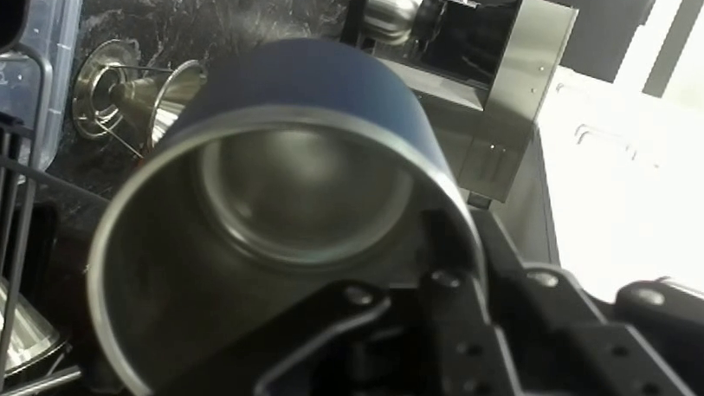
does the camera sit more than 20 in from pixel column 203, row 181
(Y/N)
N
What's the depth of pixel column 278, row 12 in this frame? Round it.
97 cm
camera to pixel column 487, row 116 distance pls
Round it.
138 cm
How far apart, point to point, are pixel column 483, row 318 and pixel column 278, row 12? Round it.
93 cm
